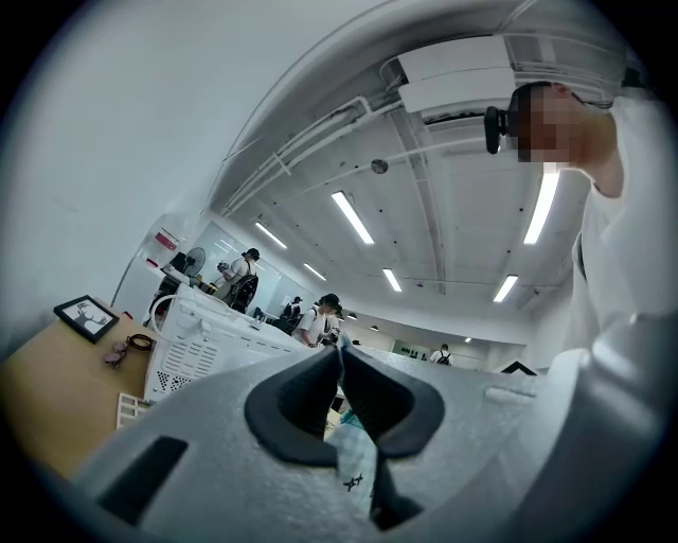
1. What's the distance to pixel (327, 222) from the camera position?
4.324 m
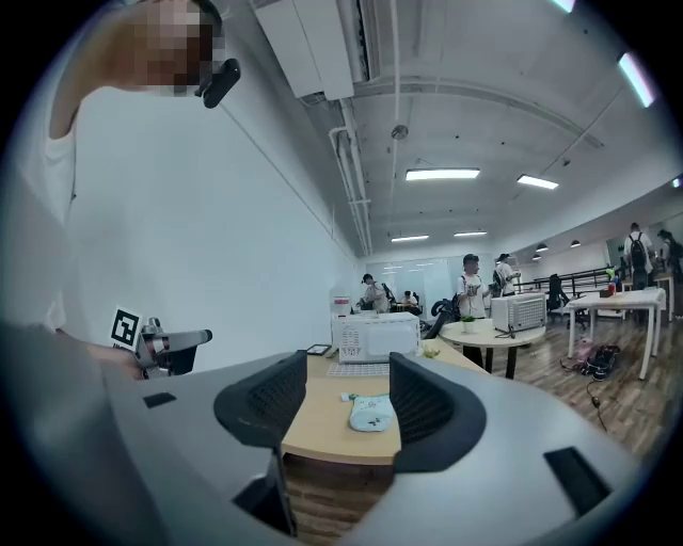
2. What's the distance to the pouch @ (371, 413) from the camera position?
0.415 m
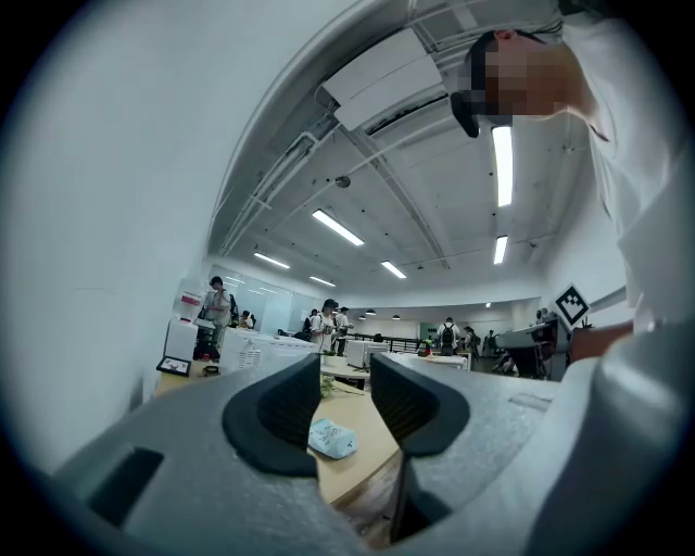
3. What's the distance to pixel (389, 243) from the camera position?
4.561 m
